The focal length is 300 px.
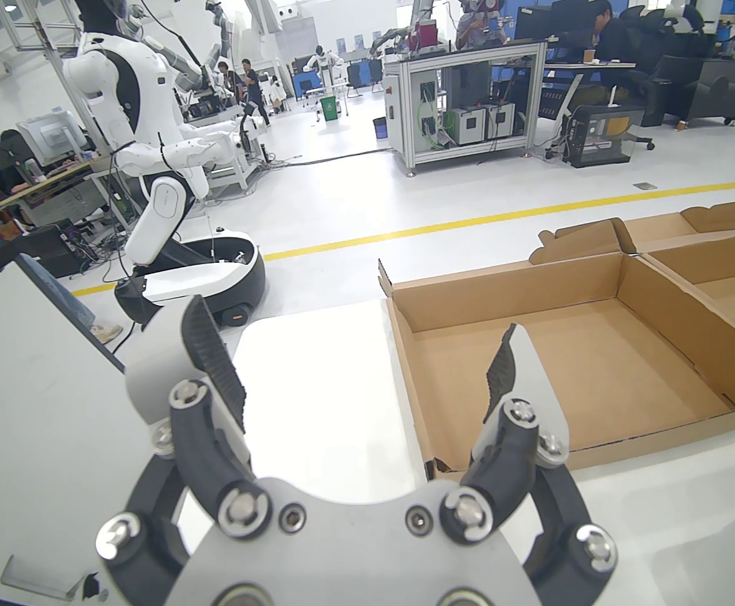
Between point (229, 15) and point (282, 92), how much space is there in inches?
102.46

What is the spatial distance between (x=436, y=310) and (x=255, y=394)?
265 mm

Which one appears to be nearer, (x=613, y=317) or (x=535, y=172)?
(x=613, y=317)

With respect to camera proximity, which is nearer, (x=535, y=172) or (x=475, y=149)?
(x=535, y=172)

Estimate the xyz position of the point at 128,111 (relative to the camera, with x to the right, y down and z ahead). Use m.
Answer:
(-0.866, -0.698, 1.007)

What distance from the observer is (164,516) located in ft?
0.222

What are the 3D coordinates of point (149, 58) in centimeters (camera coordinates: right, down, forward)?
(-81.6, -92.1, 103.0)

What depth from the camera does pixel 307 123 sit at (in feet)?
17.585

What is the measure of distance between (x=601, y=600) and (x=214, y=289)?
151.1 centimetres

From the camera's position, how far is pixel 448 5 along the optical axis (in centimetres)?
333.6

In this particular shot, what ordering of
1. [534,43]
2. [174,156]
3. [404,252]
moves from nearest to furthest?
[174,156]
[404,252]
[534,43]

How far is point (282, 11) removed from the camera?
4900 millimetres

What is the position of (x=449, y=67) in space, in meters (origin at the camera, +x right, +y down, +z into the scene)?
(0.753, -2.156, 2.718)

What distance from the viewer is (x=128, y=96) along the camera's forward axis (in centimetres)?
98.8

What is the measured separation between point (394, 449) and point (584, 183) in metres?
2.765

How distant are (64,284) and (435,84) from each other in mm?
3607

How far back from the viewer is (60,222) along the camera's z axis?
7.742ft

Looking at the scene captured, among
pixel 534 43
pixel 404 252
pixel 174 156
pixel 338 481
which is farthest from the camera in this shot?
pixel 534 43

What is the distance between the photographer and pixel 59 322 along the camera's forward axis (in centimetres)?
40.9

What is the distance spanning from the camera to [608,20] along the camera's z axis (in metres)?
2.264

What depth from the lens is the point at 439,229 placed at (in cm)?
206.9

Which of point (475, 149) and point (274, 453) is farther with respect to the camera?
point (475, 149)

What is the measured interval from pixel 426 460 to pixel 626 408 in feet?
0.738
